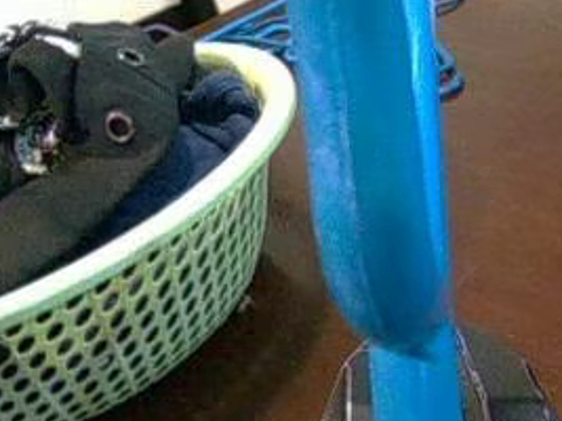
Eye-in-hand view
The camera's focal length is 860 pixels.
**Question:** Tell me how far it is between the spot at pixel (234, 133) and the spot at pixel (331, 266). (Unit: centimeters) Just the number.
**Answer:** 32.0

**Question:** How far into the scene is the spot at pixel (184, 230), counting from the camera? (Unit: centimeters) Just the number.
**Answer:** 29.9

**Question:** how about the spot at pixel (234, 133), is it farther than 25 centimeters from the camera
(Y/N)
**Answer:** Y

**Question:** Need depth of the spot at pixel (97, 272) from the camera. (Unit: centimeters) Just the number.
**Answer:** 28.0

